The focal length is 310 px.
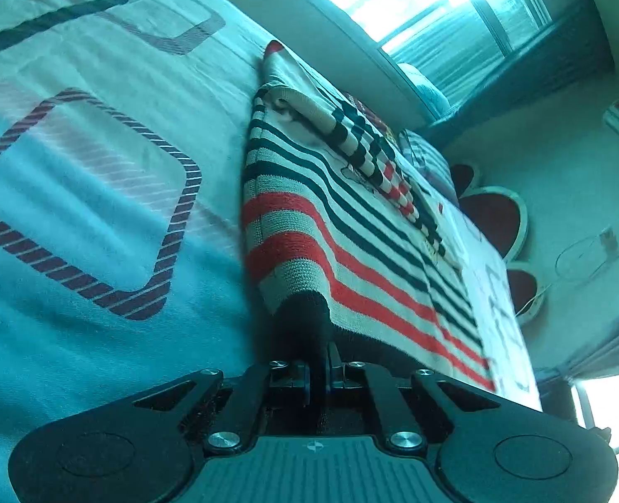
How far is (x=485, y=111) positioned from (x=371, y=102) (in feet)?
2.884

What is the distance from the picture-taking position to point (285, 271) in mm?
152

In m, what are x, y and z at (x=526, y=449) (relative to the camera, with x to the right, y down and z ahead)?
(0.048, 0.042, 0.045)

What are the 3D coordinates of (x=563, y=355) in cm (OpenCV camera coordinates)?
(133.3, 50.9, 115.6)

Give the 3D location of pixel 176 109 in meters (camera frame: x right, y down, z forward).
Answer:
(-0.090, -0.098, 0.183)

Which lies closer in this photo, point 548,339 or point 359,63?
point 548,339

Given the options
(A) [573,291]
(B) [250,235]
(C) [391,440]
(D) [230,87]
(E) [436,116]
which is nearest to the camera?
(C) [391,440]

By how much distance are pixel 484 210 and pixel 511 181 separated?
1.058 feet

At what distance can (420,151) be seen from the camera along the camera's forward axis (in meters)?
1.793

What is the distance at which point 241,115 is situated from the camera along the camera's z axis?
25.0 cm

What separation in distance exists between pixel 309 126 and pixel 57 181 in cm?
26.7

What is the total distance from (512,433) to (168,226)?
14.6cm

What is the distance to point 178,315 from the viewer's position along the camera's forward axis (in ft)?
0.369

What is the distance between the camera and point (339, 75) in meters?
1.793

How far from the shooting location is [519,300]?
1467 millimetres

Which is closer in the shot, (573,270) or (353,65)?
(573,270)

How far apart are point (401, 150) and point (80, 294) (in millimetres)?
1985

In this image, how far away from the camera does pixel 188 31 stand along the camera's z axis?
25.7 centimetres

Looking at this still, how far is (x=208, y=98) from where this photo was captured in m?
0.222

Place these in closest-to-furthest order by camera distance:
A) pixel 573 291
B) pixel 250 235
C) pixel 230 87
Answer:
pixel 250 235 → pixel 230 87 → pixel 573 291

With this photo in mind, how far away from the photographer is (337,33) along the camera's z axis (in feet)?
5.218

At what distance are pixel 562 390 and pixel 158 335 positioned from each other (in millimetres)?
1806

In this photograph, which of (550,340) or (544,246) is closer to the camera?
(550,340)
